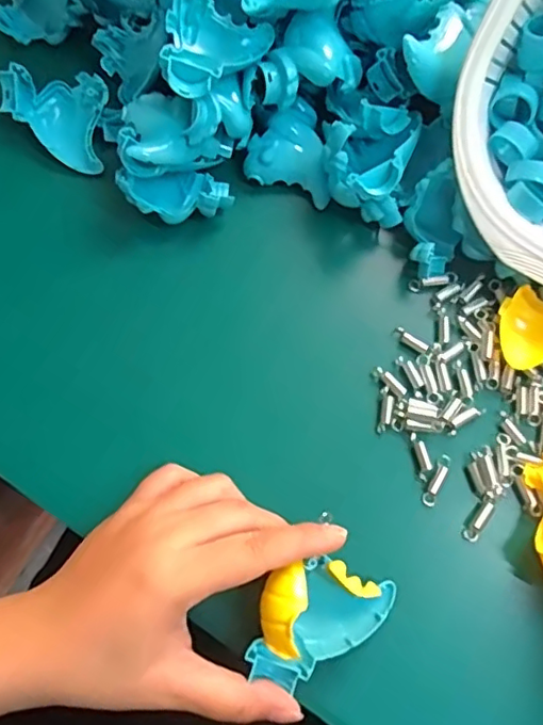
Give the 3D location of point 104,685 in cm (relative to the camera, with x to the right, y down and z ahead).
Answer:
(-7.3, 14.0, 26.8)

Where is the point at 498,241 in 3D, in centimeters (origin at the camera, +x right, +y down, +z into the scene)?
(12.5, -6.7, 33.0)

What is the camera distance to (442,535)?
0.332 meters

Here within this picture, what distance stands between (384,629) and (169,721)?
0.122m

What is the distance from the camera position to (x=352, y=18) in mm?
360

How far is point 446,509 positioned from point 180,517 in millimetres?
145

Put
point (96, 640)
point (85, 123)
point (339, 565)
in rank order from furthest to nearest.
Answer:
point (85, 123) → point (339, 565) → point (96, 640)

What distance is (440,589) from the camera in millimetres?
330

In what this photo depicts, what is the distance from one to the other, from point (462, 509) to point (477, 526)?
1.1 cm

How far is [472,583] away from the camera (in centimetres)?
32.6

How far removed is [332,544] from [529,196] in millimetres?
215

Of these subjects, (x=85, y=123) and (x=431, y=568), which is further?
(x=85, y=123)

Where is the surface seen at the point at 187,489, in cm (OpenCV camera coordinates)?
(-4.2, 6.4, 30.7)

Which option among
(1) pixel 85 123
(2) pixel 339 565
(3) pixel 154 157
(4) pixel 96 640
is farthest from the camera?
(1) pixel 85 123

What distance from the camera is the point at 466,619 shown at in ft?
1.066

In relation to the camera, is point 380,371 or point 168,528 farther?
point 380,371

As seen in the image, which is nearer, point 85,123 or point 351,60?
point 351,60

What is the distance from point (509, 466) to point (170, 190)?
255mm

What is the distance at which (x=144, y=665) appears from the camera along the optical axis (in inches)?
10.62

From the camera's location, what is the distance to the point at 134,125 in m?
0.343

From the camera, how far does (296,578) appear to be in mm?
288

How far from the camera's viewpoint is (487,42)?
30.0 cm

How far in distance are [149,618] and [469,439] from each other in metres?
0.192
